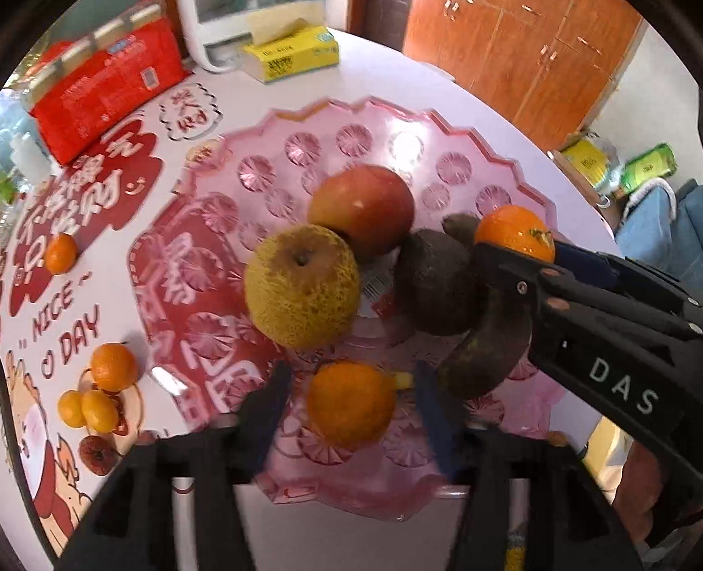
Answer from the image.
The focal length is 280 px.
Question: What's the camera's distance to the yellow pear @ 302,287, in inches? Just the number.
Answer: 5.2

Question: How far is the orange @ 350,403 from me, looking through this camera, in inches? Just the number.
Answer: 4.2

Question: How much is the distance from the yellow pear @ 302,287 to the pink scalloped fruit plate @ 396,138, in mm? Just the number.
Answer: 161

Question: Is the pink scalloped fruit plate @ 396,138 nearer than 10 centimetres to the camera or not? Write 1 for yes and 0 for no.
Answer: 0

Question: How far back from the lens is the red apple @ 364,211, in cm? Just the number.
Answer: 16.2

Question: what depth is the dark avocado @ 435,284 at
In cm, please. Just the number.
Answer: 15.5

